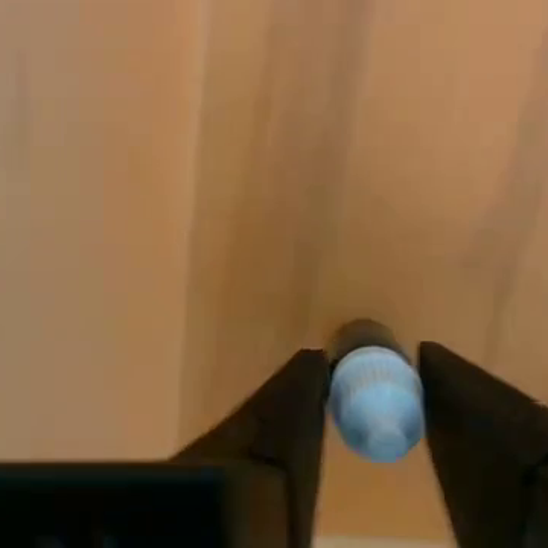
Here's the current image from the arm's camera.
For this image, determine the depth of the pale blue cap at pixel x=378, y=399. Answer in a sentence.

The range from the camera to the pale blue cap at pixel x=378, y=399 is 8.5 centimeters.

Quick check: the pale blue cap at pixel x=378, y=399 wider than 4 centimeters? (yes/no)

no

